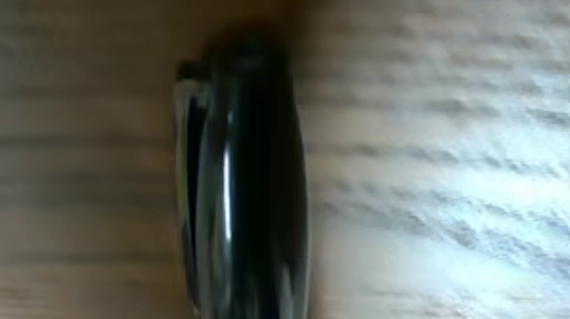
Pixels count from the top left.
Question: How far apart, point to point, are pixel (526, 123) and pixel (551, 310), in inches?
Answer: Estimated: 1.2 inches.

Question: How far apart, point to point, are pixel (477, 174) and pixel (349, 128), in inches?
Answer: Estimated: 0.6 inches.

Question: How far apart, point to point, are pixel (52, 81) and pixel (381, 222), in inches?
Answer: Estimated: 1.7 inches.

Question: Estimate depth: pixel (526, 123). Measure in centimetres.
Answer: Looks like 6.9 centimetres.

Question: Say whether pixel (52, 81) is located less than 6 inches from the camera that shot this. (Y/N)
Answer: Y.

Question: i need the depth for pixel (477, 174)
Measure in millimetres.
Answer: Its depth is about 73 millimetres.

